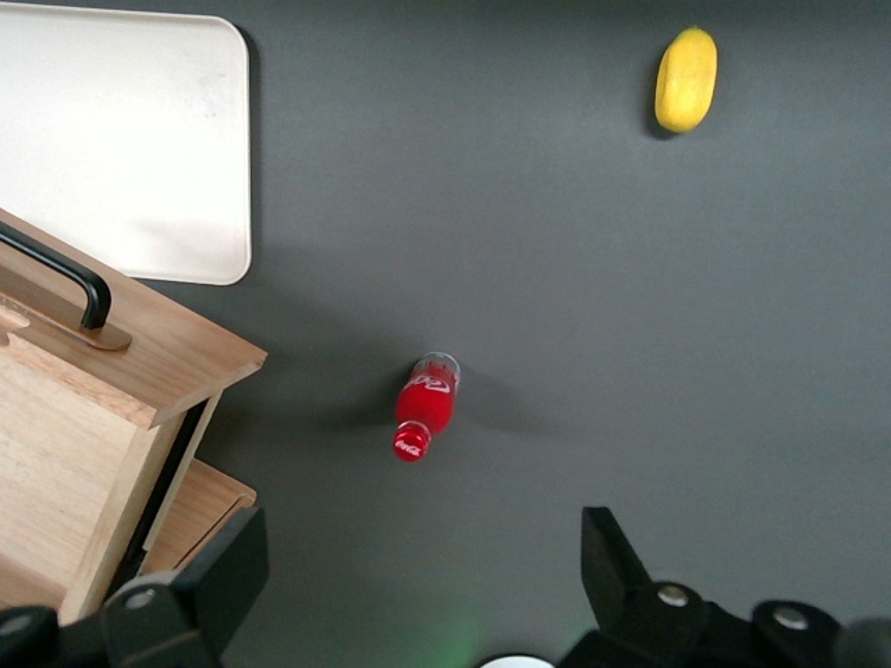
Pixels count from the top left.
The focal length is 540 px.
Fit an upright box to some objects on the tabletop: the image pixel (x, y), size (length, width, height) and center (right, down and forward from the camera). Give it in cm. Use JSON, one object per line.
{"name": "red coca-cola bottle", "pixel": [425, 404], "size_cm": [4.6, 4.2, 19.4], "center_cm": [-1.5, 5.5, 52.1]}
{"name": "yellow mango", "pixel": [687, 77], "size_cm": [8.8, 4.8, 5.2], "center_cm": [22.3, -23.9, 50.4]}

